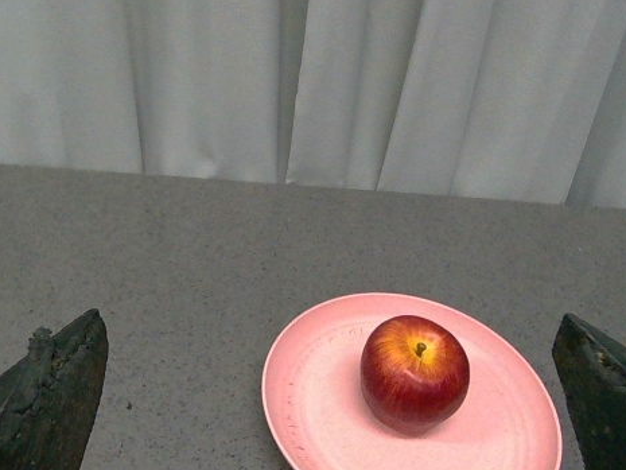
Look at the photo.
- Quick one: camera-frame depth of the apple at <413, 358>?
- 38.2 centimeters
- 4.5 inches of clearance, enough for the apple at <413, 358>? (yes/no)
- yes
